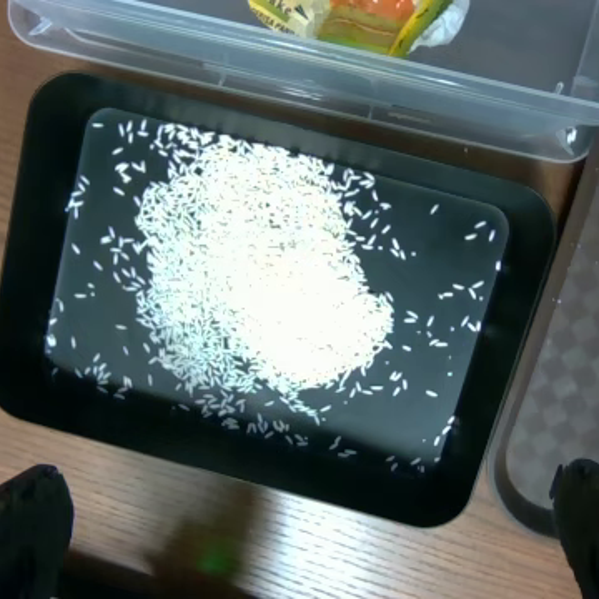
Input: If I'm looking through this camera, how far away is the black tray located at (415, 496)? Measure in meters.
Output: 0.313
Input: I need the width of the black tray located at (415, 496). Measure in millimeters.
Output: 198
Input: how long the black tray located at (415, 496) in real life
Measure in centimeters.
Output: 28.2
